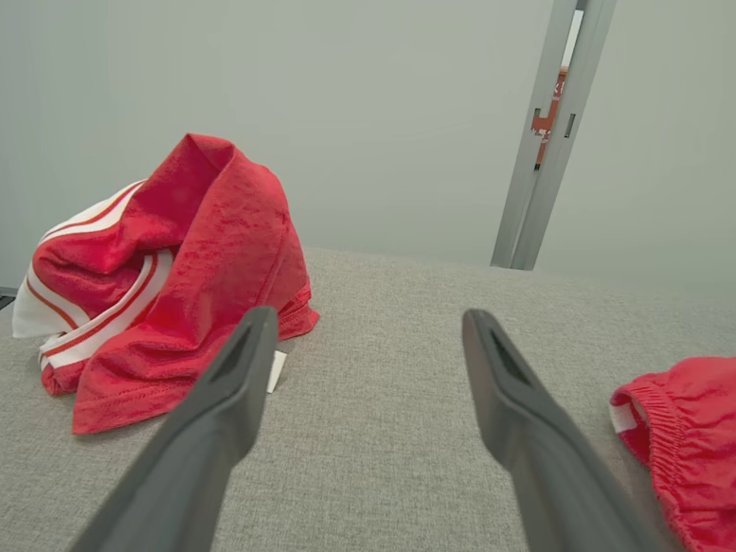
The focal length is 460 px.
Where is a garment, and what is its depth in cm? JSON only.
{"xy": [150, 274], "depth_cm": 28.6}
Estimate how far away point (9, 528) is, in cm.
20.5
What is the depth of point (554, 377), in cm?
31.7
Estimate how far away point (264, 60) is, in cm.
67.7
